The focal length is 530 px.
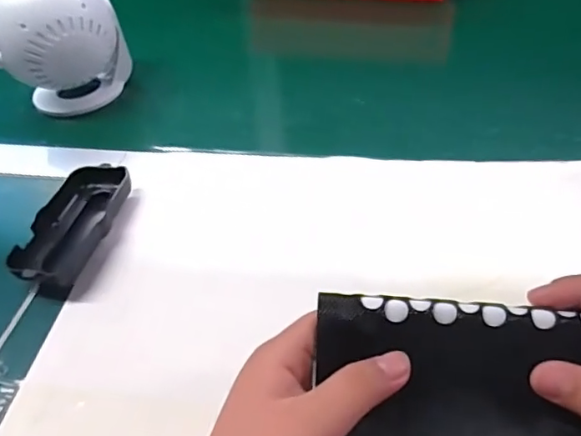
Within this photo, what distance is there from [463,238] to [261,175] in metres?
0.178

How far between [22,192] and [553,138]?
18.96 inches

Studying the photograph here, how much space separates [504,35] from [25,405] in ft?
2.407

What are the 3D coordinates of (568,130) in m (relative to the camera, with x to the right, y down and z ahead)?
(0.260, -0.082, 0.473)

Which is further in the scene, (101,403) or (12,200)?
(12,200)

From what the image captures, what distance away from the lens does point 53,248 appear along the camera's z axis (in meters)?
0.417

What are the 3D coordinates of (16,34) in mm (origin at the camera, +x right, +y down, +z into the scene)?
(-243, -165, 480)

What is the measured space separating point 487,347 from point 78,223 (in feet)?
1.081

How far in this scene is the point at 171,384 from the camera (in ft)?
1.151

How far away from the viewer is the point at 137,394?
0.344 metres

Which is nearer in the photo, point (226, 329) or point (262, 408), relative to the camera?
point (262, 408)

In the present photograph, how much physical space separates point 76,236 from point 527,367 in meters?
0.339

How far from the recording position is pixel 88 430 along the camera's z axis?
0.329 meters

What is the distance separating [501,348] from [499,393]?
1.9cm

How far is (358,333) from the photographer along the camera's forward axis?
239mm

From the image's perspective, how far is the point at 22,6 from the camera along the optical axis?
0.471 meters

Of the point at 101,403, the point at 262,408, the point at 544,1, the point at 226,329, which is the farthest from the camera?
the point at 544,1

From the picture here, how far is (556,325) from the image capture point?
23.2 cm

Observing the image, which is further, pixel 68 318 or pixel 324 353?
pixel 68 318

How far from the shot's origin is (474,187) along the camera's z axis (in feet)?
1.404

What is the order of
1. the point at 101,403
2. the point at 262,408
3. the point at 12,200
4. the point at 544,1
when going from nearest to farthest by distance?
the point at 262,408
the point at 101,403
the point at 12,200
the point at 544,1

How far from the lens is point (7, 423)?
1.091 ft

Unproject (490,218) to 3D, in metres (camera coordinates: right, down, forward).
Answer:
(0.159, 0.000, 0.412)
